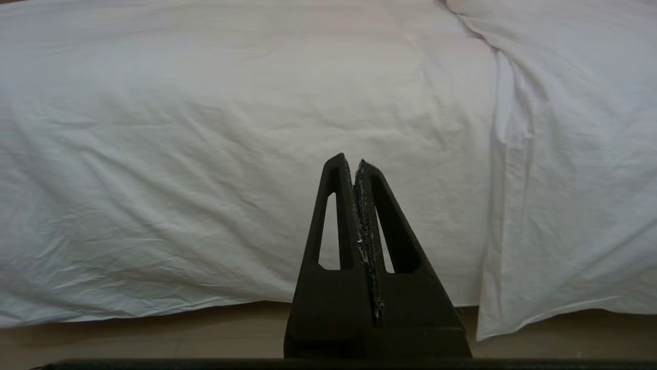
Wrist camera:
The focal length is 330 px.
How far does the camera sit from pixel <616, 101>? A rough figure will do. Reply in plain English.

Close to 465mm.

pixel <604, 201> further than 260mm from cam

yes

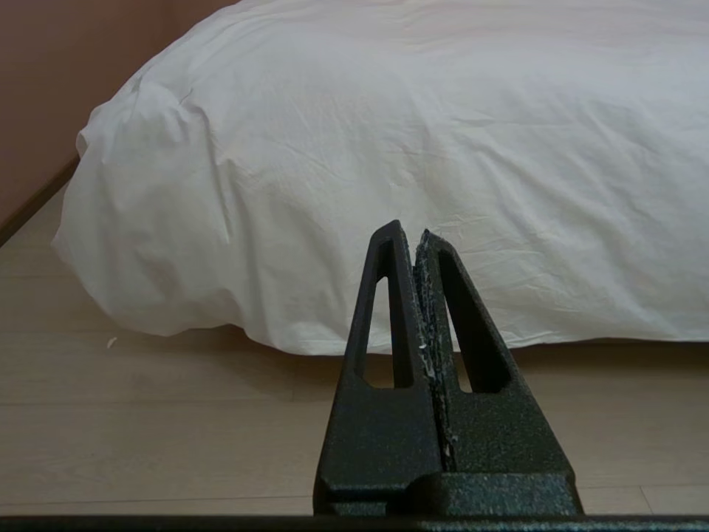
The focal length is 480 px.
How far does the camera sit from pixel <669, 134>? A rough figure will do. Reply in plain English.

Close to 662mm.

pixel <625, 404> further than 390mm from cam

yes

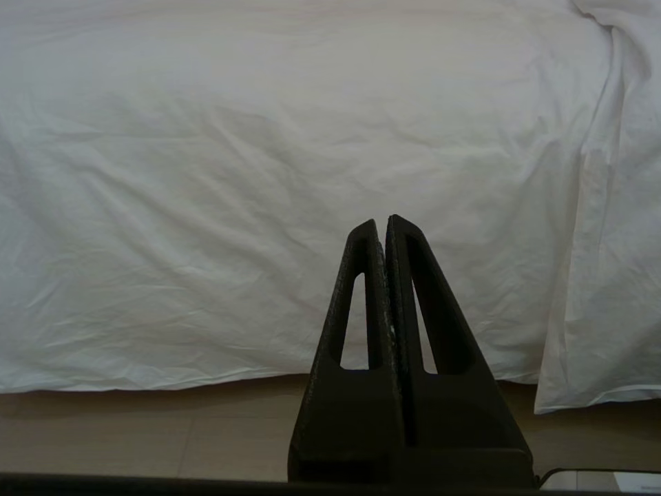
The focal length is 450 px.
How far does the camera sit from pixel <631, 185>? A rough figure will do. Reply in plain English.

Close to 463mm.

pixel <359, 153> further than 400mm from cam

yes

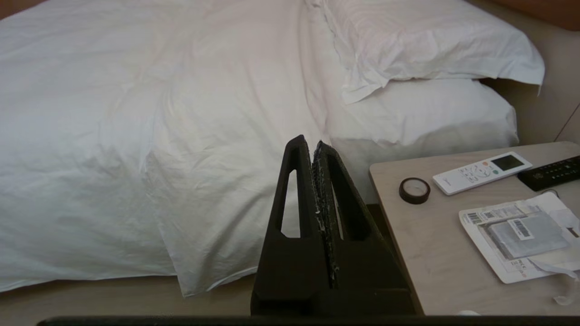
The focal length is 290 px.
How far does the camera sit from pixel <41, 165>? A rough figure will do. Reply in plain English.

Close to 673mm.

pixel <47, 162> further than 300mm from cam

yes

